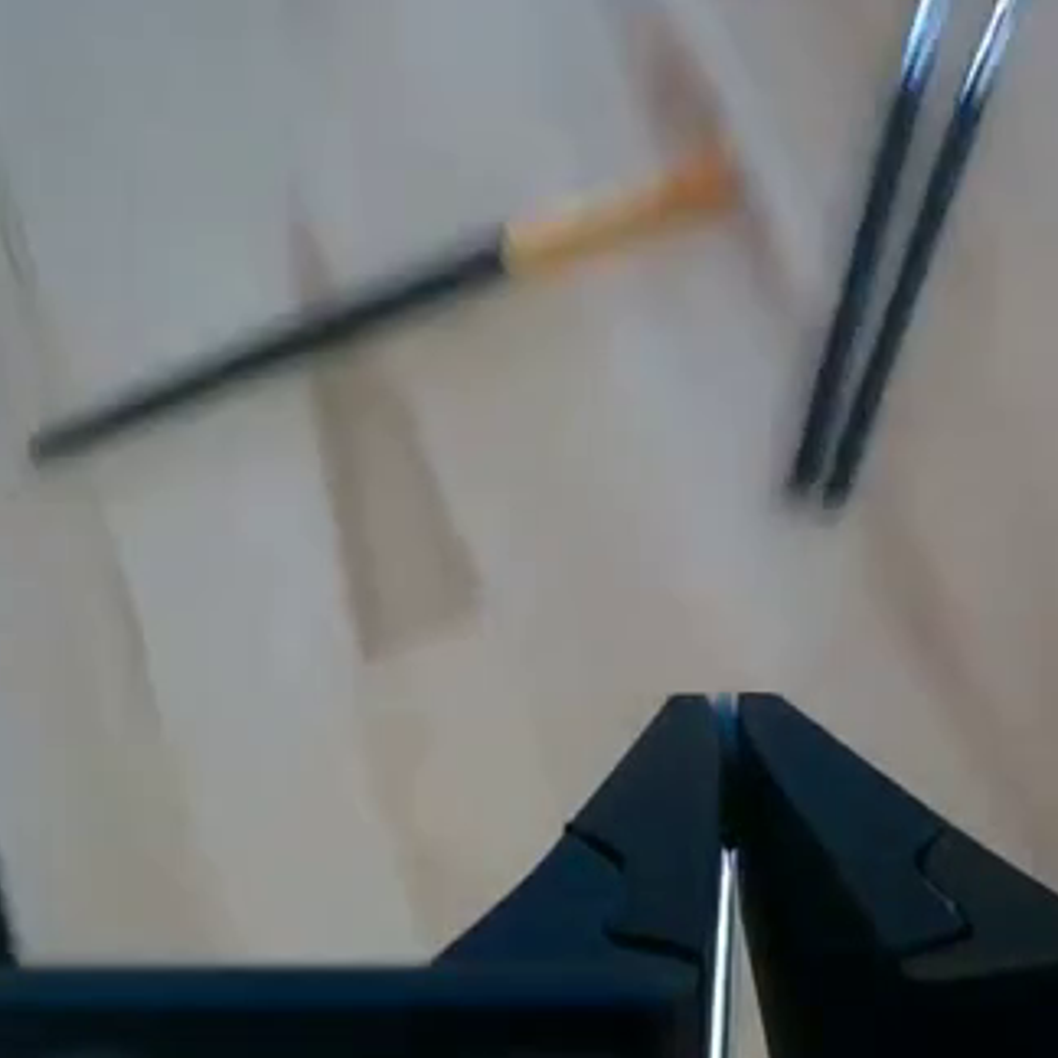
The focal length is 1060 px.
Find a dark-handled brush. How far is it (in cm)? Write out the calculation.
Pixel: (537, 243)
Edges: (34, 442), (734, 171)
Apparent size = √((734 - 34)² + (442 - 171)²) = 751 px
Actual size ≈ 18.4 cm
Depth = focal length × actual size / apparent size = 1060 × 18.4 / 751 = 26.0 cm
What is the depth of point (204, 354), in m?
0.258
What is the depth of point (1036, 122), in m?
0.235
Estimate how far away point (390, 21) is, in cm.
26.5
